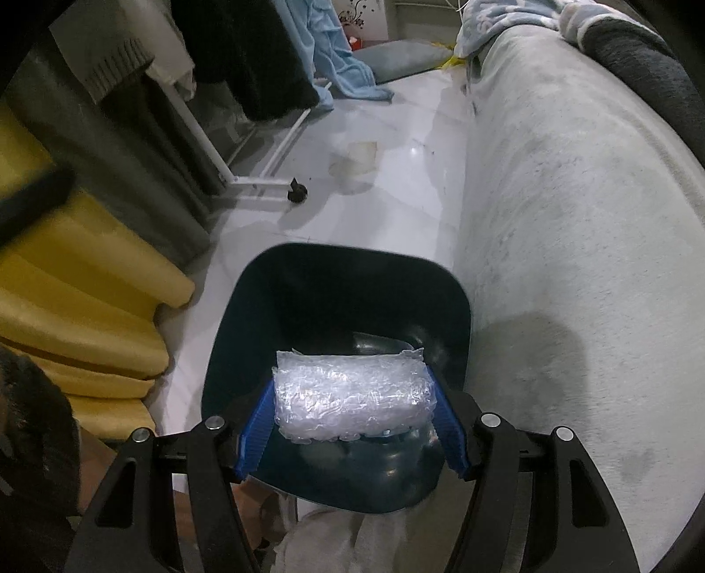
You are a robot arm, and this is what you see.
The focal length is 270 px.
What's nearer the camera in this picture, pixel x=254, y=374 or pixel x=472, y=374? Answer in JSON.
Answer:
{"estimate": "pixel x=472, y=374"}
In this picture, how far from the camera is pixel x=506, y=389 (centimeters)? Answer in JSON.
Answer:
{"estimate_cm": 11.4}
Say how far pixel x=181, y=336 is from pixel x=296, y=73. I need it in centimeters. Answer in JSON.
Answer:
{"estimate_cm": 61.0}
Give me the direct distance from pixel x=215, y=330 to pixel x=506, y=389. I need it in centimeters. Answer in JSON.
Answer:
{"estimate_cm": 59.0}
Which of pixel x=296, y=73 and pixel x=539, y=157 is at the front, depth-wise? Answer in JSON.
Answer:
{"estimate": "pixel x=539, y=157"}
Estimate depth: pixel x=215, y=330. I need it in centimeters. Answer in JSON.
Answer:
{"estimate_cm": 55.8}
Can you tell how far pixel x=181, y=336 is from the camera (centimeters)? Answer in JSON.
Answer:
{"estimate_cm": 56.7}
